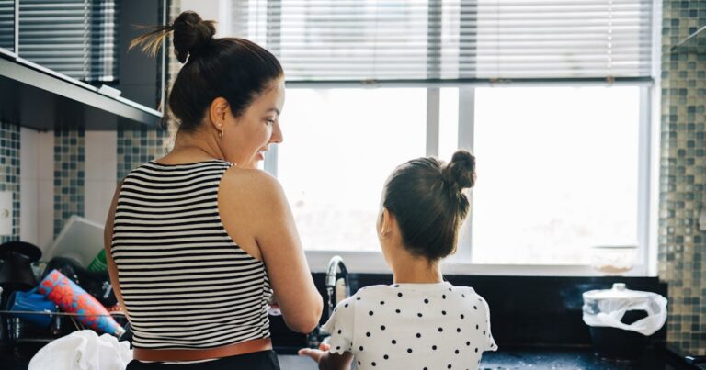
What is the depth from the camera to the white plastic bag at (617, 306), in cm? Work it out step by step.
Opposite edges: (583, 300), (667, 315)
Physical span across the line of sight ≈ 25.4 cm
Span in pixels = sqrt((667 - 583)^2 + (315 - 300)^2) = 85 px
Focal length ≈ 590 px
Distance = focal length * physical span / span in pixels = 590 * 25.4 / 85 = 176.3 cm
